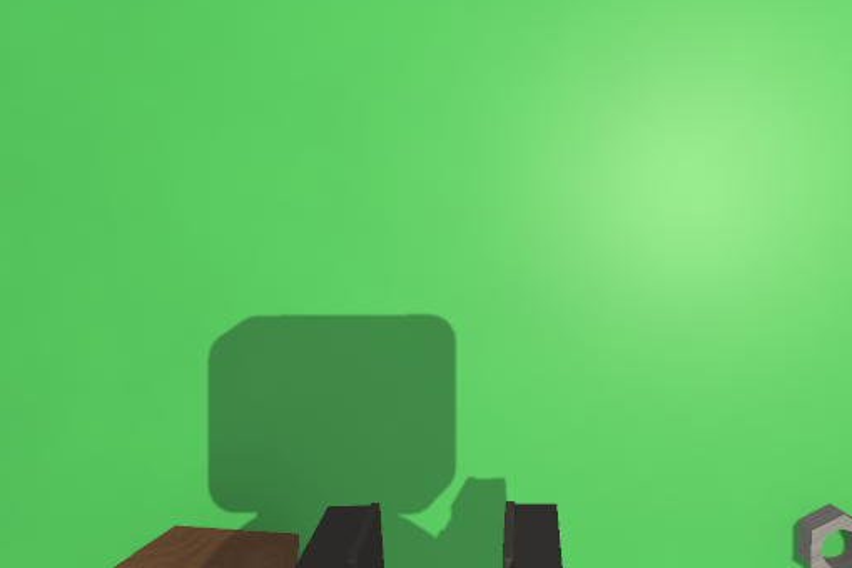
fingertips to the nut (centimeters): 10.1
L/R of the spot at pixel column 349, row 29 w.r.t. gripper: left
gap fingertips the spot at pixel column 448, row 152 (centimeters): 10.2
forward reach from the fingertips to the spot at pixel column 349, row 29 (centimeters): 7.2
